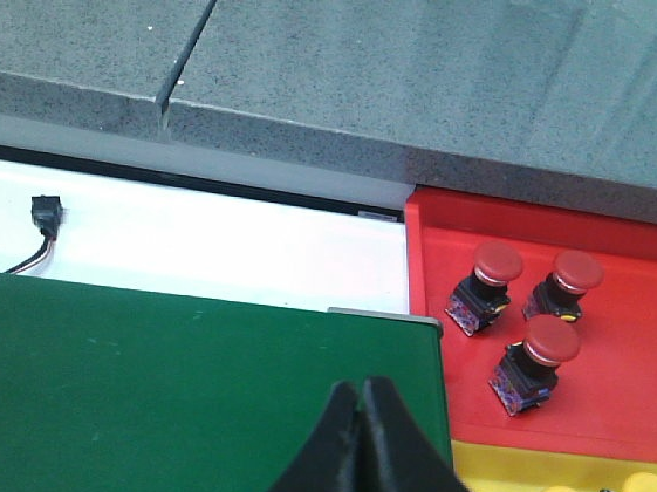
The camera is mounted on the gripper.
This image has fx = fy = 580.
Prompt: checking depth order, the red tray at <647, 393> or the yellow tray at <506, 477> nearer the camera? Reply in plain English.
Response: Of the red tray at <647, 393> and the yellow tray at <506, 477>, the lower depth value goes to the yellow tray.

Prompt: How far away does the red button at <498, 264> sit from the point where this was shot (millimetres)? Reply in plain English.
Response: The camera is separated from the red button at <498, 264> by 428 mm.

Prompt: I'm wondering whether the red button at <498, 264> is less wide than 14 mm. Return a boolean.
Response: False

